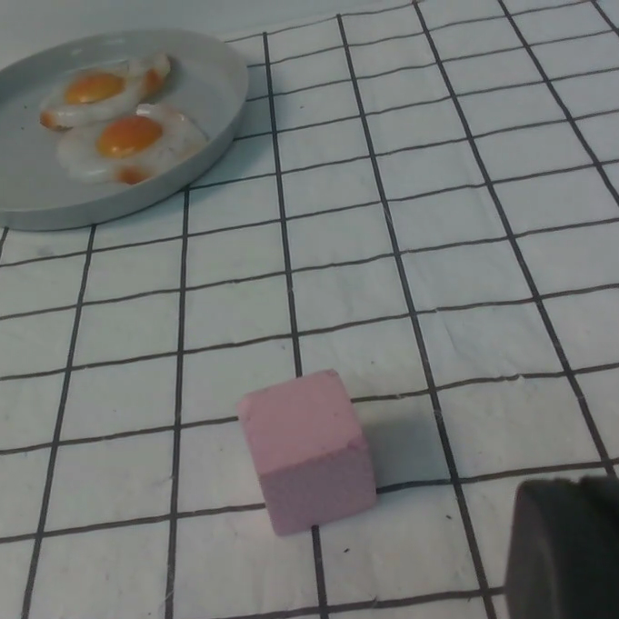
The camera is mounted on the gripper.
The pink cube at column 300, row 424 width in centimeters? Approx. 3.4 cm.
Where along the depth axis is the pink cube at column 300, row 424, counting from the camera in centimeters? Approx. 25.4 cm.
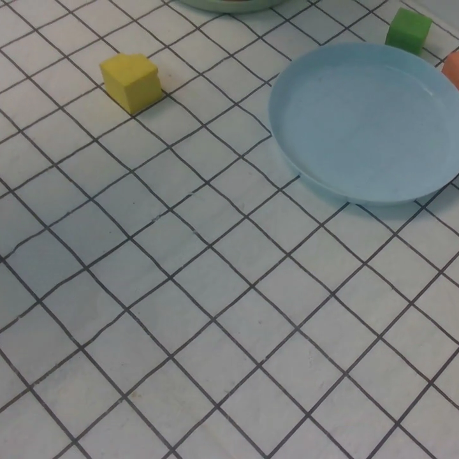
The yellow cube width in centimeters? Approx. 5.1 cm.
Where along the depth axis is the yellow cube, counting from the camera in centimeters? Approx. 50.2 cm.
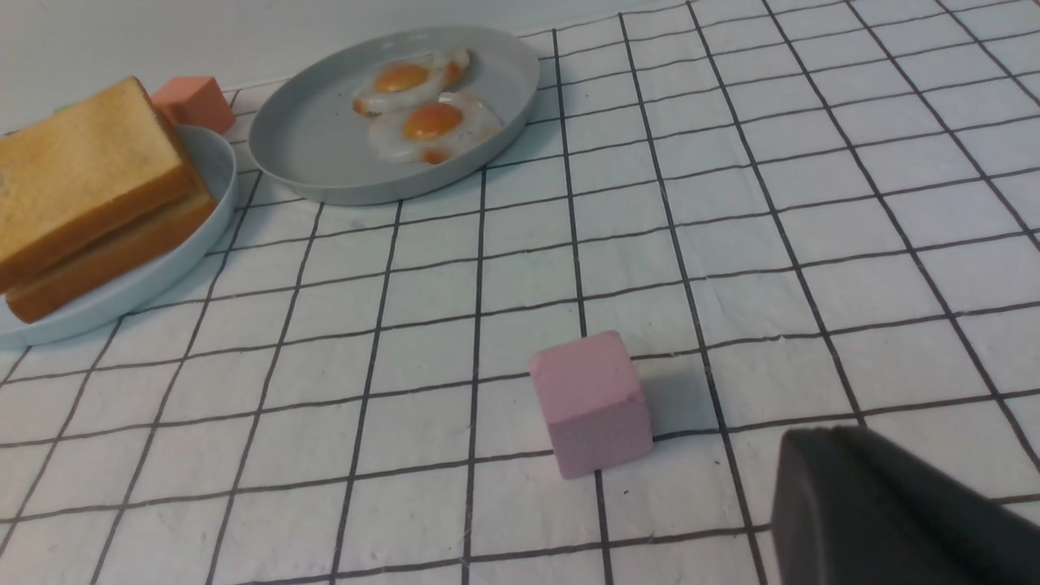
Where along the depth axis is the pink cube at column 582, row 372, counting from the camera in centimeters? Approx. 25.6 cm.
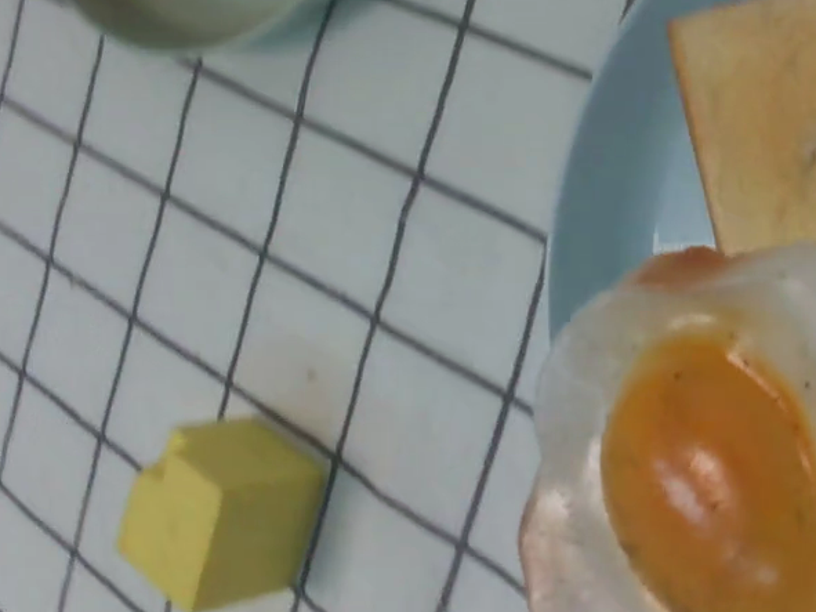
Where along the depth axis is the yellow cube, counting from the camera in centimeters? Approx. 32.7 cm.
